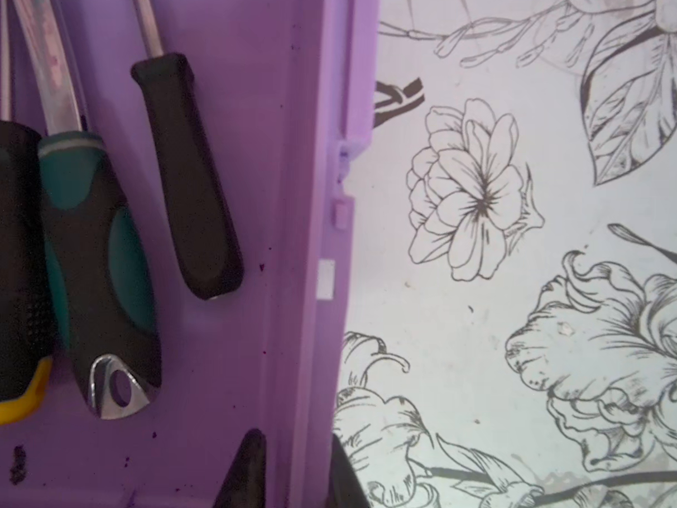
Let me know the depth of the surface at column 303, row 441.
=> It's about 6.7cm away.
Depth reading at the surface at column 620, row 216?
=> Looks like 16.6cm.
what depth is the surface at column 634, row 111 at
=> 16.6cm or so.
the surface at column 180, row 164 vs the surface at column 496, row 224, which is further away
=> The surface at column 496, row 224 is deeper.
Which of these is closer to the viewer: the surface at column 433, row 207 or the surface at column 181, row 328?
=> The closer one is the surface at column 181, row 328.
